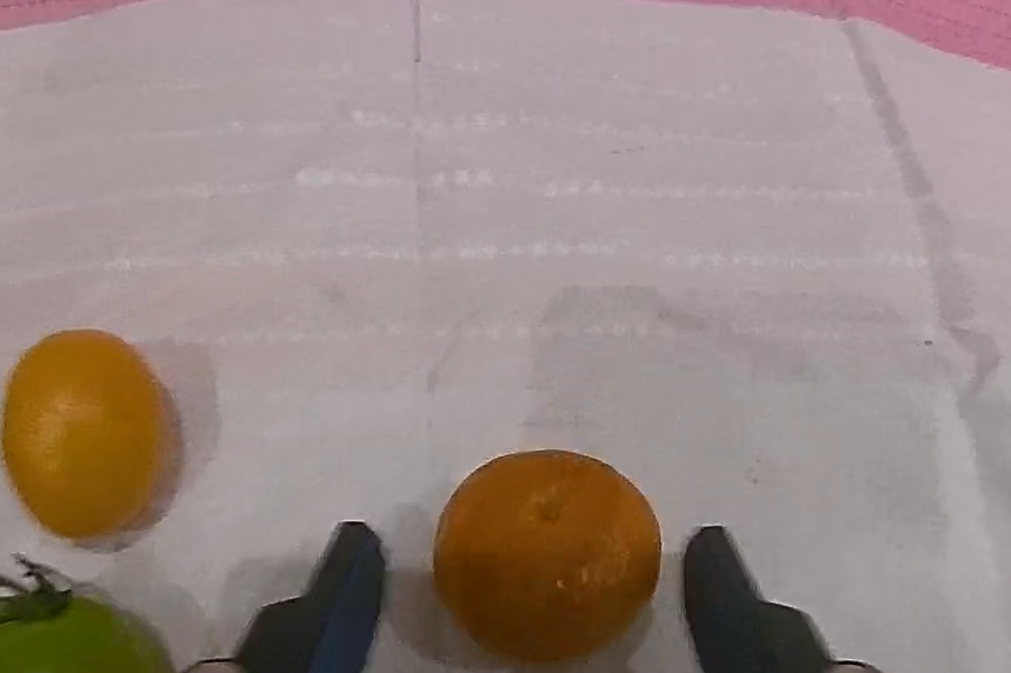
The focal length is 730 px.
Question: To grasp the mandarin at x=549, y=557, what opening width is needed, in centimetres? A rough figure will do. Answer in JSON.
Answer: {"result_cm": 4}

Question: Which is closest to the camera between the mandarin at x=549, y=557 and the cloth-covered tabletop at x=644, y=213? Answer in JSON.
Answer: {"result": "mandarin"}

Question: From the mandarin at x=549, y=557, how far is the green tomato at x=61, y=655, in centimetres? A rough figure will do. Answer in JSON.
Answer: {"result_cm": 8}

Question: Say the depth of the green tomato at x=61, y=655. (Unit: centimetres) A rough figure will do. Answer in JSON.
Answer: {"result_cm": 9}

